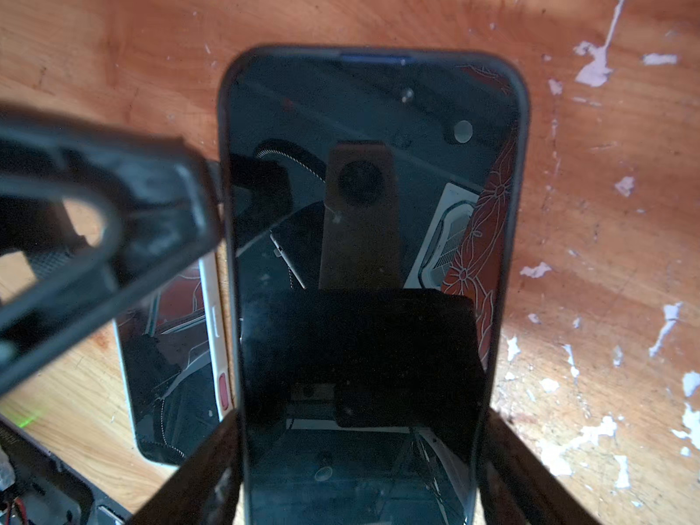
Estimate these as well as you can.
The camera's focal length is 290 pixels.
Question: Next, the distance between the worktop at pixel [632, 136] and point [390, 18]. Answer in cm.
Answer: 11

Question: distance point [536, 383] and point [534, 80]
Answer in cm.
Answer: 12

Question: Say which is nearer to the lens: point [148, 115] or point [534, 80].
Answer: point [534, 80]

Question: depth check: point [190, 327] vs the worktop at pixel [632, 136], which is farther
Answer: point [190, 327]

